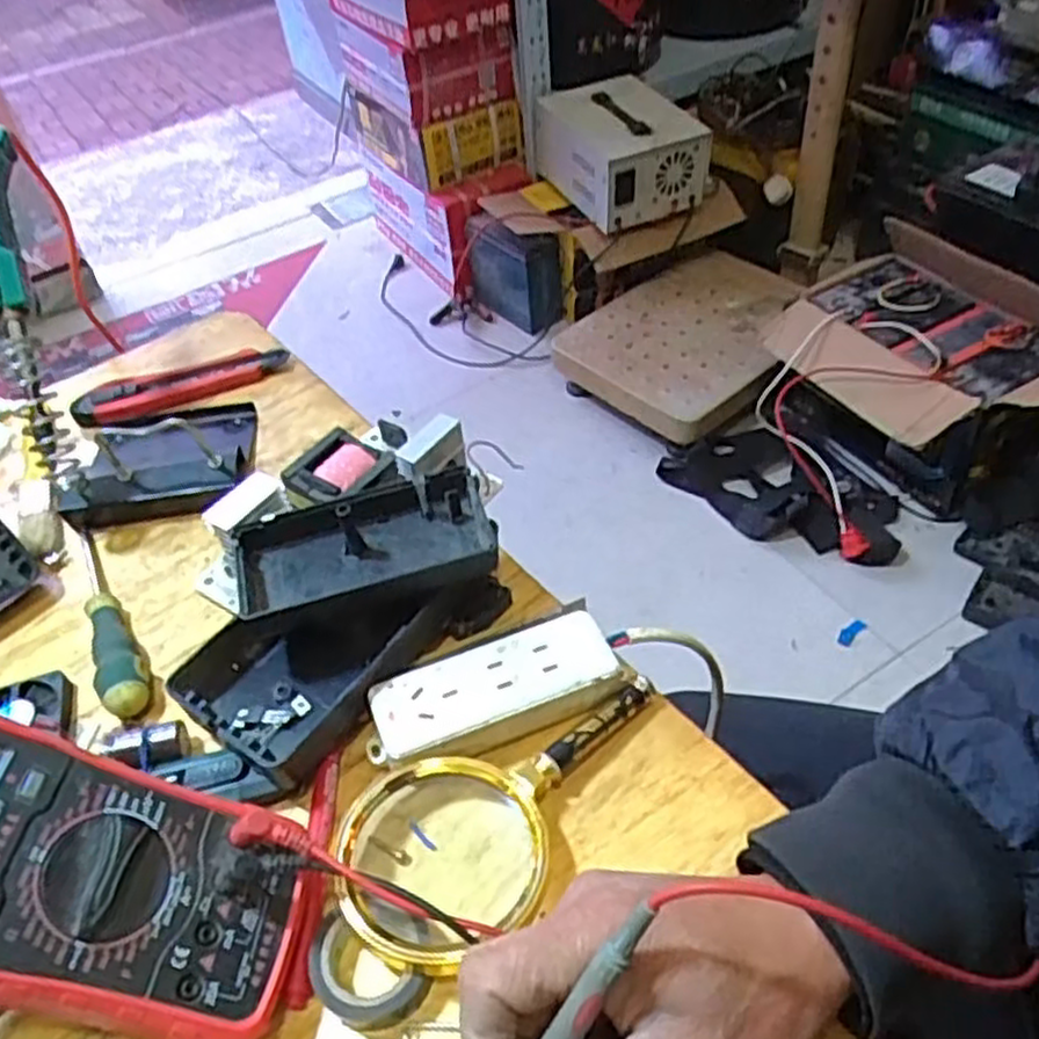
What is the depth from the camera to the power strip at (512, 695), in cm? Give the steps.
Opposite edges: (366, 751), (614, 650)
Real size parallel to the image plane ≈ 13.1 cm
Apparent size = sqrt((614 - 366)^2 + (751 - 650)^2) = 268 px
Focal length ≈ 860 px
Distance = focal length * real size / apparent size = 860 * 13.1 / 268 = 42.0 cm
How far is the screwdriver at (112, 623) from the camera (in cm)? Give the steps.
Opposite edges: (91, 534), (112, 715)
Real size parallel to the image plane ≈ 10.3 cm
Apparent size = sqrt((112 - 91)^2 + (715 - 534)^2) = 182 px
Distance = focal length * real size / apparent size = 860 * 10.3 / 182 = 48.7 cm
